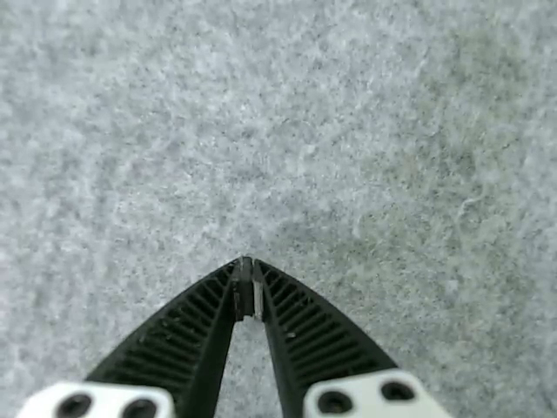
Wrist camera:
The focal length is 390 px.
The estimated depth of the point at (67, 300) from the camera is 14 cm.
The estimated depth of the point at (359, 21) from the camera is 14 cm.
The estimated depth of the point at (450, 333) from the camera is 15 cm.
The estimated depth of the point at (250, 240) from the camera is 14 cm.
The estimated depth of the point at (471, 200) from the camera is 14 cm.
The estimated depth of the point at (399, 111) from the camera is 14 cm.
